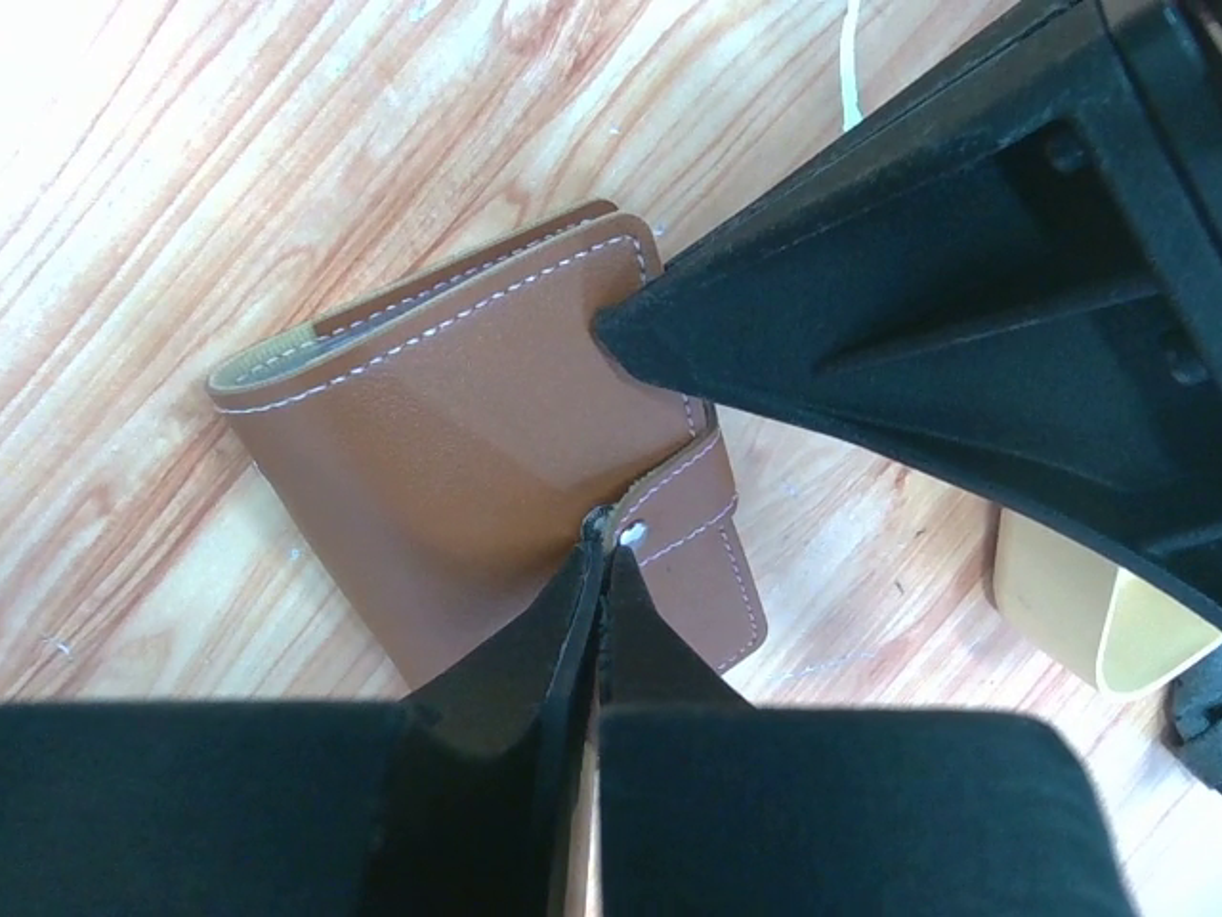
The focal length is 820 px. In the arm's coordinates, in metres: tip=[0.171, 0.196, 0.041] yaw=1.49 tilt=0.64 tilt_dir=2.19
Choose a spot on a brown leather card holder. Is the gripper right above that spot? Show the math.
Brown leather card holder: pixel (442, 421)
Where the gripper would land: (539, 493)
Offset right in the image ≈ -0.025 m
Offset up in the image ≈ 0.030 m
Image right, in the arm's axes = (cos(yaw), sin(yaw)) = (cos(1.49), sin(1.49)) = (0.081, 0.997)
Image up, in the arm's axes = (-sin(yaw), cos(yaw)) = (-0.997, 0.081)
Move = offset right × image right + offset up × image up = -0.025 × (0.081, 0.997) + 0.030 × (-0.997, 0.081) = (-0.032, -0.022) m
Goal = tip + move = (0.171, 0.196) + (-0.032, -0.022) = (0.139, 0.174) m
Distance to move = √((-0.032)² + (-0.022)²) = 0.039 m
Lined up (within 0.02 m)? 0.039 ≥ 0.02, so no
